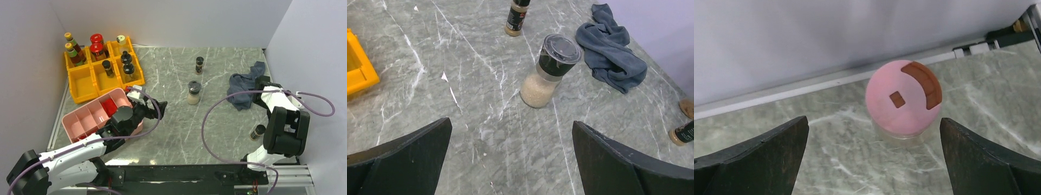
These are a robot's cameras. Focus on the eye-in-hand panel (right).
Query: Please report the distance between the fingertips and the pink-lidded jar at pixel (903, 99). (Unit: inches) Number only.
Result: 1.0
